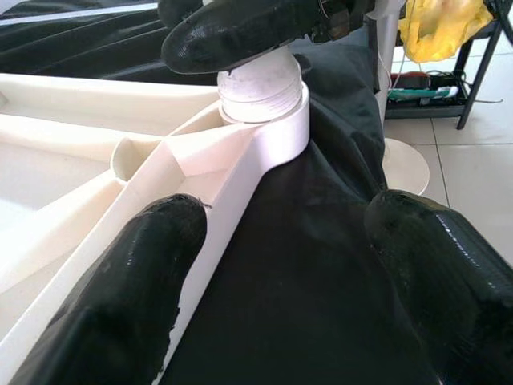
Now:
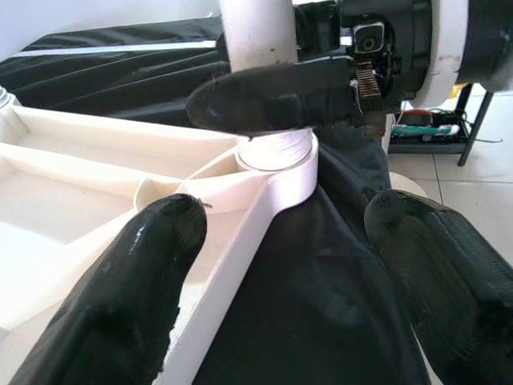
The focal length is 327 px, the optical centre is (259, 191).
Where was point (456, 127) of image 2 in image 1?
[455, 89]
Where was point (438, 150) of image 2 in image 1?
[436, 113]
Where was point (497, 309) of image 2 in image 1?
on the gripper
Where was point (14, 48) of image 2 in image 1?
out of view
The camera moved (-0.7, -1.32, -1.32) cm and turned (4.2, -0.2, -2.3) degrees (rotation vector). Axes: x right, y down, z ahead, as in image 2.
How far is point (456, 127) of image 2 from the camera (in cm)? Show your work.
In image 1: (455, 89)
Lens distortion: small
Corrected for the turn = (455, 89) rotated by (-4.2, 0.2, 2.3) degrees = (456, 122)
Shift in y = 122 - 127 = -5 px, too small to triangulate
Depth by eye ~ 95.7 cm
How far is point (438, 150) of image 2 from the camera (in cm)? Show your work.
In image 1: (436, 113)
Lens distortion: small
Corrected for the turn = (436, 113) rotated by (-4.2, 0.2, 2.3) degrees = (437, 145)
Shift in y = 145 - 150 = -5 px, too small to triangulate
Depth by eye ~ 98.5 cm
